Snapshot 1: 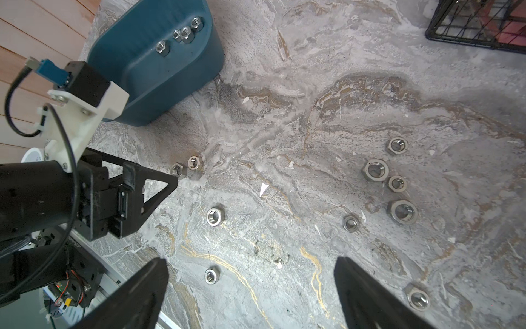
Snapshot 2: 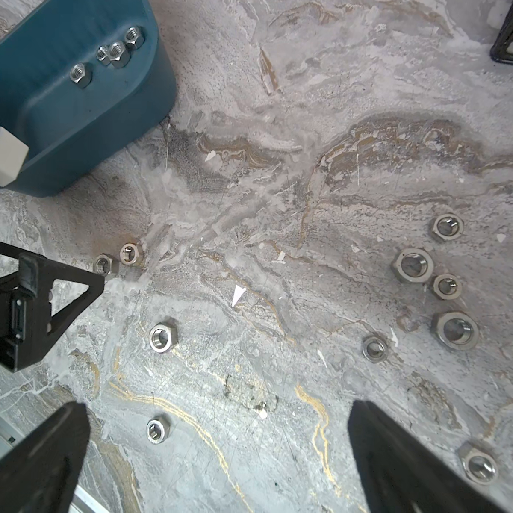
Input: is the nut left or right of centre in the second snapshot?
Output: Right.
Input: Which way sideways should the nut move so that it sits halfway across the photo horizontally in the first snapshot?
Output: Left.
